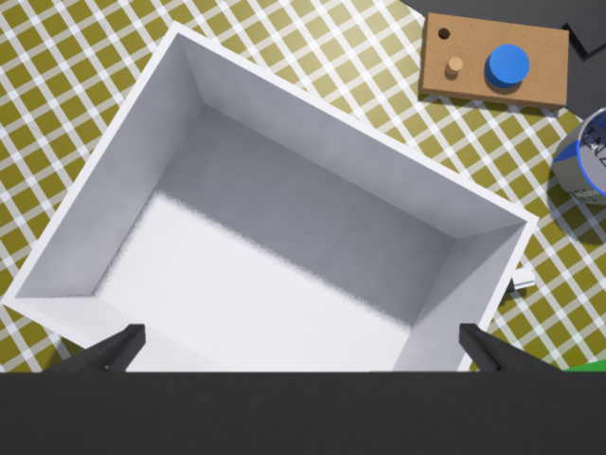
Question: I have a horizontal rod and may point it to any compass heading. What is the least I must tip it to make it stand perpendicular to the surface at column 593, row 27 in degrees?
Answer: 90 degrees

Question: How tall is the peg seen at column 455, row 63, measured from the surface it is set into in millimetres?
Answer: 7 millimeters

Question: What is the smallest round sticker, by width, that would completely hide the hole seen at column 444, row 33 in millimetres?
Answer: 8 millimeters

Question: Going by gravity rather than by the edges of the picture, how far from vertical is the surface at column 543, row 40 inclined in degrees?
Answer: 90 degrees

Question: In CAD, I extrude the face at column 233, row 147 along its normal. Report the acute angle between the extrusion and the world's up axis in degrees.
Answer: 0 degrees

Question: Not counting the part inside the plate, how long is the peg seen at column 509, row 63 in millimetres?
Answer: 8 millimeters

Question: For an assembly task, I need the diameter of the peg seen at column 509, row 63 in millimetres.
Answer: 27 millimeters

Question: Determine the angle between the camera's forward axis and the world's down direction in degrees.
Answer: 8 degrees

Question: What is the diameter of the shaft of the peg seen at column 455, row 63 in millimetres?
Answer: 9 millimeters

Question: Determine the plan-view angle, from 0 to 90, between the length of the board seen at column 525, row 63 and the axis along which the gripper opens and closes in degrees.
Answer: 6 degrees

